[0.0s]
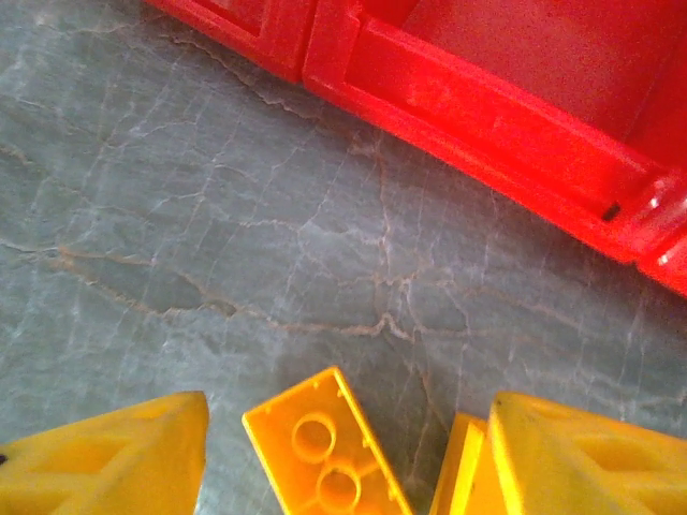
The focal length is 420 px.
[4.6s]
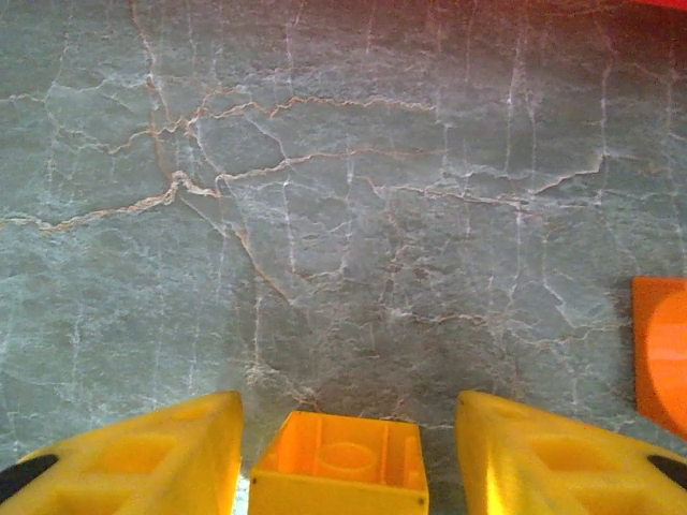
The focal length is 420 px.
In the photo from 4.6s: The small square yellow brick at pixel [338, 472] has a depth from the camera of 0.08 m.
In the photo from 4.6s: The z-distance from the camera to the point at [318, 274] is 0.11 m.
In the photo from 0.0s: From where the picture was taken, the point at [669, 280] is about 0.12 m away.
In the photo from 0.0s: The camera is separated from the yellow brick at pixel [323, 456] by 0.12 m.
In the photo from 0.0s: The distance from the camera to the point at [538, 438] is 0.07 m.
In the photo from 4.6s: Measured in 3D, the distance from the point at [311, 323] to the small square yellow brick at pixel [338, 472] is 0.04 m.
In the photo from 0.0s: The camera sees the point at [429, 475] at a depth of 0.14 m.
